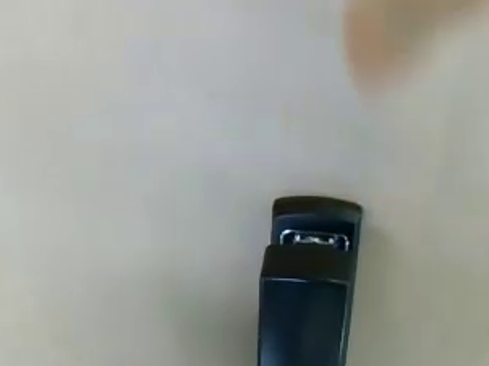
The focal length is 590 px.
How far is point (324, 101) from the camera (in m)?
0.20
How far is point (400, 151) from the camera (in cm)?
20.4
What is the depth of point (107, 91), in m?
0.21
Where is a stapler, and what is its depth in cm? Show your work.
Pixel: (310, 261)
Edges: (258, 346), (345, 355)
Span in the image = sqrt((345 - 258)^2 + (355 - 346)^2) = 87 px
Actual span: about 2.7 cm
Distance = focal length * actual span / span in the image = 590 * 2.7 / 87 = 18.3 cm
